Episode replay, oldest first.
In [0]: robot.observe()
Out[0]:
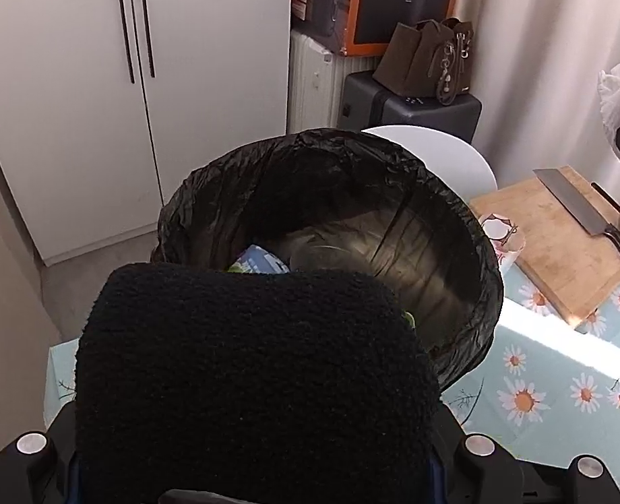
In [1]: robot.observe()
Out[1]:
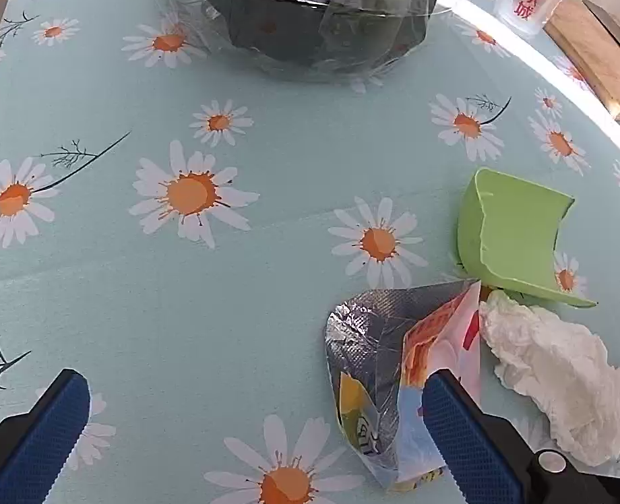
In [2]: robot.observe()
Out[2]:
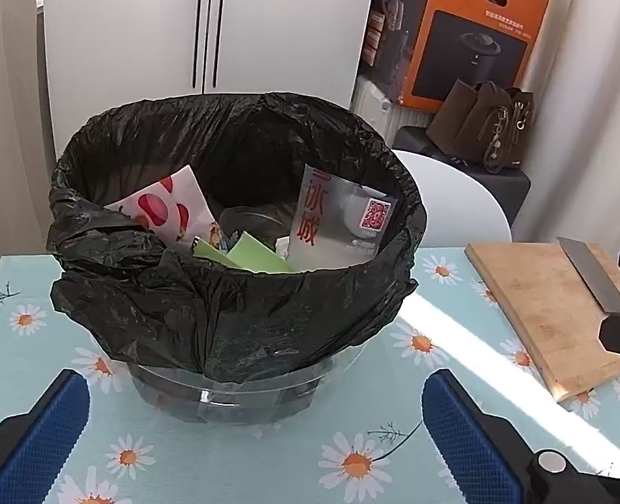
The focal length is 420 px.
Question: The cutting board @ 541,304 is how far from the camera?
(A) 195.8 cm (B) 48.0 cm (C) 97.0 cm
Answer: B

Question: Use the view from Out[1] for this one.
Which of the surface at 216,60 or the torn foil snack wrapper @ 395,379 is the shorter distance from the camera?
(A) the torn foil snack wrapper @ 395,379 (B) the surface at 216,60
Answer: A

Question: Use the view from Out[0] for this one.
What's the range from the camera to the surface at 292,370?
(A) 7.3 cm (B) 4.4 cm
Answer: A

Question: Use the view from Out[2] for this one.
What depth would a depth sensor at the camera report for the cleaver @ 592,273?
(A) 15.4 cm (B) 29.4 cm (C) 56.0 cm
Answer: C

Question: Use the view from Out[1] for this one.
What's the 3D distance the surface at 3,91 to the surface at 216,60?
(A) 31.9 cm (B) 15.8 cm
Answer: B

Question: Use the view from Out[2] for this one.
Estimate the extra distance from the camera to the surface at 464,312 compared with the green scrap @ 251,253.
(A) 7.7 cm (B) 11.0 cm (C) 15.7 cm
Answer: C

